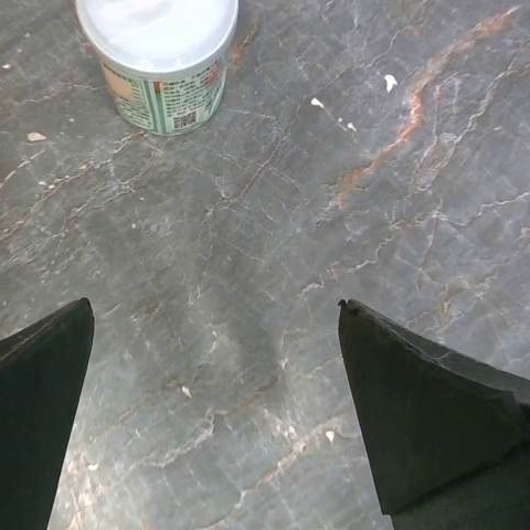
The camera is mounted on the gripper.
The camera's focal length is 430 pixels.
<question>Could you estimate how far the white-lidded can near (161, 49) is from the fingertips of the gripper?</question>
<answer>Approximately 4.4in</answer>
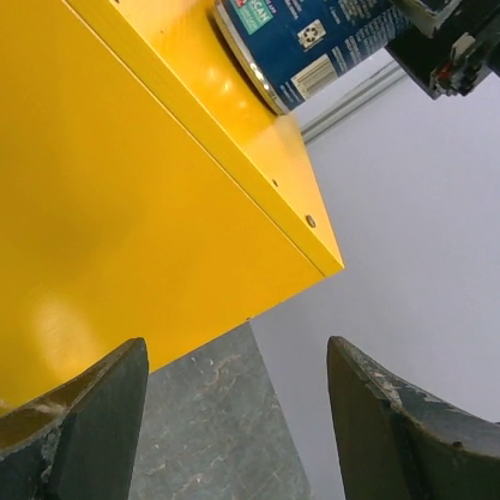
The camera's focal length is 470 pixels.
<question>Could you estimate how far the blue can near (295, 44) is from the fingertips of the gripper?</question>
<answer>Approximately 7.7in</answer>
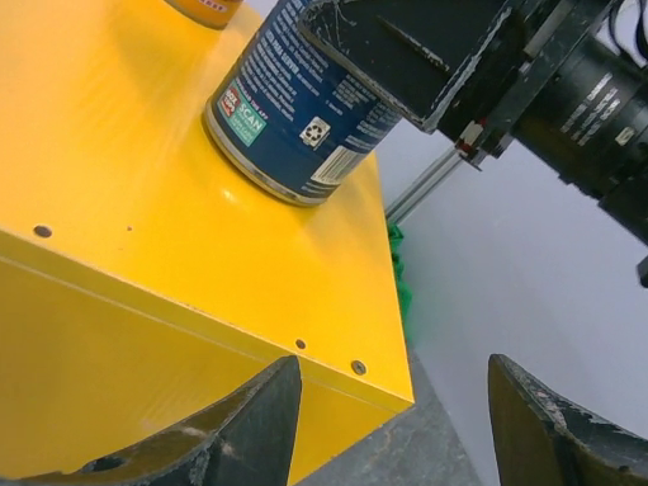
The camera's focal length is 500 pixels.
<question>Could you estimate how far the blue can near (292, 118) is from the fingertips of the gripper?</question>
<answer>Approximately 5.8in</answer>
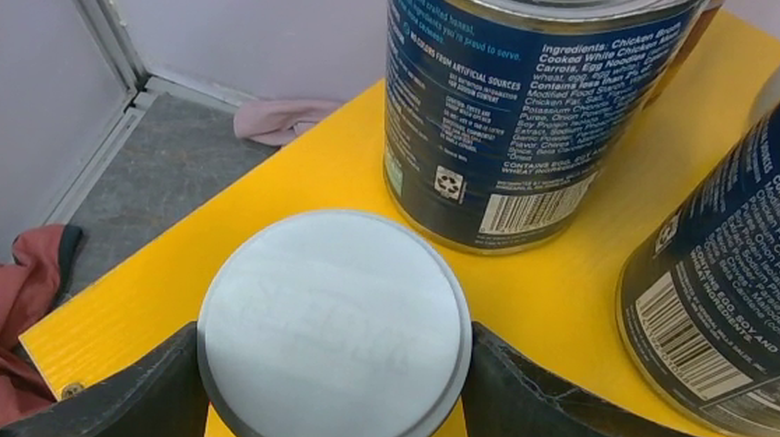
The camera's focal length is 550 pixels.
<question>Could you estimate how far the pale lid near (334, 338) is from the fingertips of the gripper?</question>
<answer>Approximately 1.0in</answer>
